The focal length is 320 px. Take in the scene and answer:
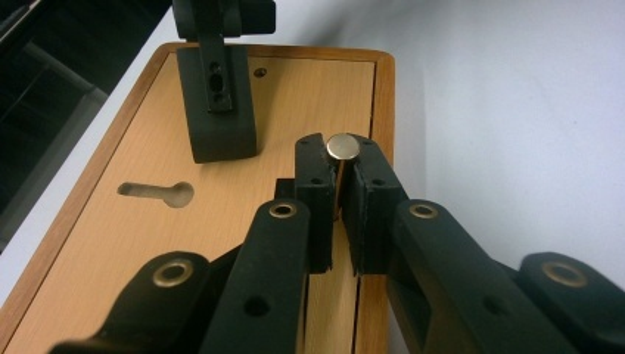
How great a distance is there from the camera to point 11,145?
3.798 feet

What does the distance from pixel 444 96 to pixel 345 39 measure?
0.297 ft

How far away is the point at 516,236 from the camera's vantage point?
105mm

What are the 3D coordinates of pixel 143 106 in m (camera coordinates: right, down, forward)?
(-0.076, -0.032, 0.143)

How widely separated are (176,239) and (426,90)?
0.422ft

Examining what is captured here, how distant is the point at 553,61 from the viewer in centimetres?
13.0

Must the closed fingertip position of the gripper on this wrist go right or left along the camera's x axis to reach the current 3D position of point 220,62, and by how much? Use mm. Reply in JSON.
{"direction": "left", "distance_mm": 37}

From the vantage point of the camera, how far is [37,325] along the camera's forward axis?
9.8cm

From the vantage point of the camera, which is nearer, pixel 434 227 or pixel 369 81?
pixel 434 227

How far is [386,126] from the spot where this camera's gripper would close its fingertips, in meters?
0.037

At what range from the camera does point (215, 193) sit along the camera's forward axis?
0.388ft

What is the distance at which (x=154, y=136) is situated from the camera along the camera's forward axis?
0.134 meters

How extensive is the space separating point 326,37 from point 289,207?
7.07 inches

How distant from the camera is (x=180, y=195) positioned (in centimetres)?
12.0

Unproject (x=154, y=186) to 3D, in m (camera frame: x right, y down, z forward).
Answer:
(-0.060, 0.004, 0.121)

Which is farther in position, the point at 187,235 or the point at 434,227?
the point at 187,235

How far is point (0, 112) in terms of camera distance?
1.106m

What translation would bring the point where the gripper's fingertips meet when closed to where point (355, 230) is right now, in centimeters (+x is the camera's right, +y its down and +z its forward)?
(0.7, 1.9, -2.1)

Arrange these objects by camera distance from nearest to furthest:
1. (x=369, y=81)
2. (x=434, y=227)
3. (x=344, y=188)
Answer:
(x=434, y=227) → (x=344, y=188) → (x=369, y=81)

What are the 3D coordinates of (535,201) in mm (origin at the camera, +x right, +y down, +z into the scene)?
(75, 8, 107)

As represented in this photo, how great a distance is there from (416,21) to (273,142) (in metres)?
0.121

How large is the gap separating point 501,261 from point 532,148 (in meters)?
0.045

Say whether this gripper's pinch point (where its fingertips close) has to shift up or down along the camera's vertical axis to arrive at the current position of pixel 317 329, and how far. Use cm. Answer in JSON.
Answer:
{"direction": "down", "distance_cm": 4.8}

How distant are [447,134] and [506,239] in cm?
5.0

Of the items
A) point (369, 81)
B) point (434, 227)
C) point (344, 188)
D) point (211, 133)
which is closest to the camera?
point (434, 227)

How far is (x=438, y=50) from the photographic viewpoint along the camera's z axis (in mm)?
164
